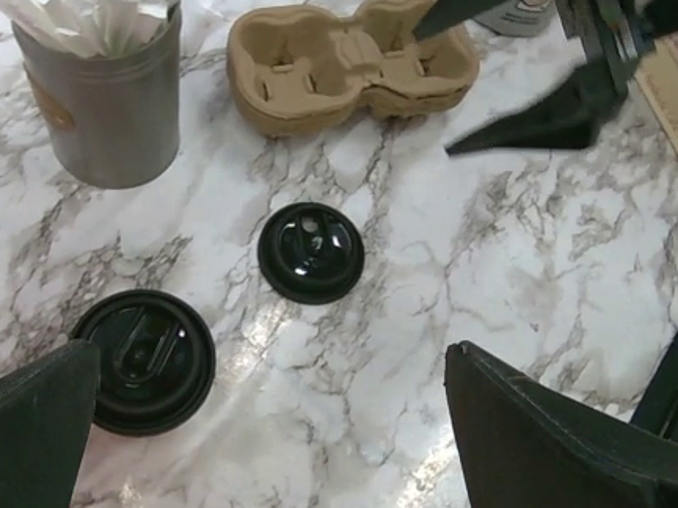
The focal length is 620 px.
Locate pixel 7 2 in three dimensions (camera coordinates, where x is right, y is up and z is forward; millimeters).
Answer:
(-166, 127, 300)

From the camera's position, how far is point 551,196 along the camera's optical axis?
0.60 meters

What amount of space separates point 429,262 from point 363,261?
0.06 metres

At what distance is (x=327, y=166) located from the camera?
55.4 cm

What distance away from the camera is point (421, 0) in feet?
1.85

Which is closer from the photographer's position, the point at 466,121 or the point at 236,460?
the point at 236,460

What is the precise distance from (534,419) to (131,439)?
388 mm

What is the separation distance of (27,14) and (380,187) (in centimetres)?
32.7

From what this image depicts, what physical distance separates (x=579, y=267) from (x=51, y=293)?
1.499 feet

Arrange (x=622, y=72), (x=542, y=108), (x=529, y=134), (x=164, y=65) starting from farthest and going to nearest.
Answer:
(x=164, y=65) → (x=529, y=134) → (x=542, y=108) → (x=622, y=72)

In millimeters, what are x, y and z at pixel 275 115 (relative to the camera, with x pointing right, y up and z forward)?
(-51, 109, 487)

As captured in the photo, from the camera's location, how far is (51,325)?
1.448 feet

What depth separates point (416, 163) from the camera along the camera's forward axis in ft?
1.90

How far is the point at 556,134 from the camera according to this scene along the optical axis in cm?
34.1

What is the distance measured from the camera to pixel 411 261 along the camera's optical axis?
0.54 m

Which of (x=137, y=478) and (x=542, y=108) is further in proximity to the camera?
(x=137, y=478)

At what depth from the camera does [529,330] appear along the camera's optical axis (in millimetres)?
539

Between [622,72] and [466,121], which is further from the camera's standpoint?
[466,121]

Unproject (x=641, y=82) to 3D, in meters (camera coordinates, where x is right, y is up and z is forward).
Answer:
(0.324, 0.185, 0.689)

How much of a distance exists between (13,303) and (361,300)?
0.889 ft

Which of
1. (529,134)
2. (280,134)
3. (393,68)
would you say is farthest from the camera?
(393,68)

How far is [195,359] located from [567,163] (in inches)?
17.15

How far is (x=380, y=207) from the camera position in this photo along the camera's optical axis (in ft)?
1.81
